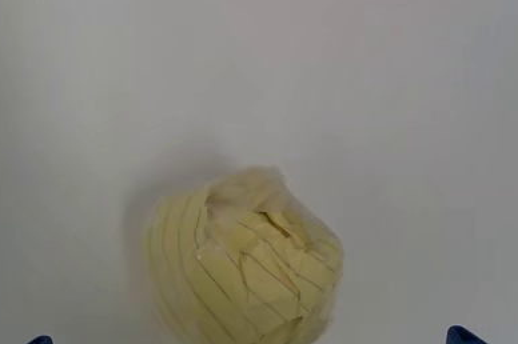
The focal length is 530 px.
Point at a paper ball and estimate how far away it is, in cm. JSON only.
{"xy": [244, 262], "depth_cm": 15.2}
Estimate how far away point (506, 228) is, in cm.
25.4
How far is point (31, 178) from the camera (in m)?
0.191
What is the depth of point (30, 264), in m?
0.183
